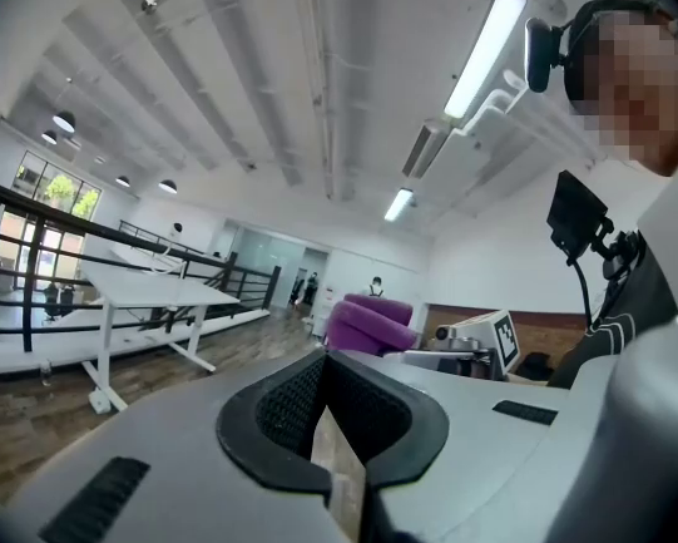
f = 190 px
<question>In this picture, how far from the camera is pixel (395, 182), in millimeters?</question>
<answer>Its depth is about 3854 mm.</answer>
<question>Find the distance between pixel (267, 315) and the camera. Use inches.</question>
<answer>It's roughly 196.8 in from the lens.</answer>
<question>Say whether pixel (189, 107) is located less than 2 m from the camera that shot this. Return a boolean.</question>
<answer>False</answer>
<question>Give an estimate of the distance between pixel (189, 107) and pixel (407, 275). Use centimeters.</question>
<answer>Approximately 708.1 cm.</answer>
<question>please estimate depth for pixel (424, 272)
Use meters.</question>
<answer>The depth is 5.117 m.</answer>
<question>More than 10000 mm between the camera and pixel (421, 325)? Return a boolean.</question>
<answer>False</answer>
